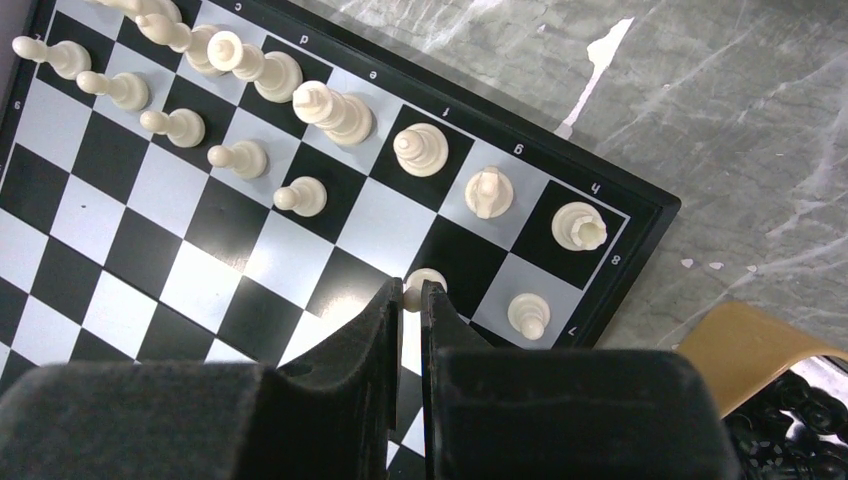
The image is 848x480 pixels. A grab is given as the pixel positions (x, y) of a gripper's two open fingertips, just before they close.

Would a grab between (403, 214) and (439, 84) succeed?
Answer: Yes

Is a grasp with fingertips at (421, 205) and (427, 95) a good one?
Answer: Yes

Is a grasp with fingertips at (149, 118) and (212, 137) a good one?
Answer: Yes

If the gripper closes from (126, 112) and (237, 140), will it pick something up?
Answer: No

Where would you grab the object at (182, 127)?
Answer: [[177, 165], [193, 89]]

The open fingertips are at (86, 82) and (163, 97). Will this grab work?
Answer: Yes

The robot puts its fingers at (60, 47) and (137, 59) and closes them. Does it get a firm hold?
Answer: No

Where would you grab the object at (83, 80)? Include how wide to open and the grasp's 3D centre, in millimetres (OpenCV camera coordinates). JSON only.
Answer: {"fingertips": [[73, 124], [176, 60]], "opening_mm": 57, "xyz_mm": [-129, -61, 180]}

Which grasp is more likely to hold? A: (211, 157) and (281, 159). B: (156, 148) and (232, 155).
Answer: A

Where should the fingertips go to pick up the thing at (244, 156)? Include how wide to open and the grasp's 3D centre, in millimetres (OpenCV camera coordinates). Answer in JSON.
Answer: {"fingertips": [[220, 128], [263, 186]], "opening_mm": 29, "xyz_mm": [-77, -32, 175]}

